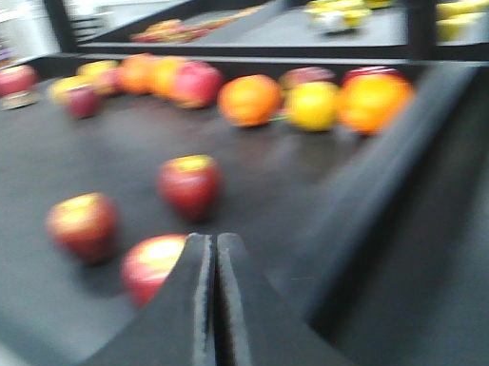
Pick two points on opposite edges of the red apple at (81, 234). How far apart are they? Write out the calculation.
Actual size ≈ 7.5 cm
Endpoints: (81, 195), (81, 260)
Size in the image = 260 - 195 = 65 px
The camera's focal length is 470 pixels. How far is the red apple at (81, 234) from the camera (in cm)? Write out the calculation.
Distance = focal length × actual size / size in the image = 470 × 7.5 / 65 = 54.2 cm
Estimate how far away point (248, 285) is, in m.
0.090
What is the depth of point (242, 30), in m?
1.545
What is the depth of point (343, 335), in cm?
39.7
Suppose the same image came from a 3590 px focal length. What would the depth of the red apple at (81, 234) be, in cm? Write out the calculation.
Distance = focal length × actual size / size in the image = 3590 × 7.5 / 65 = 414.2 cm
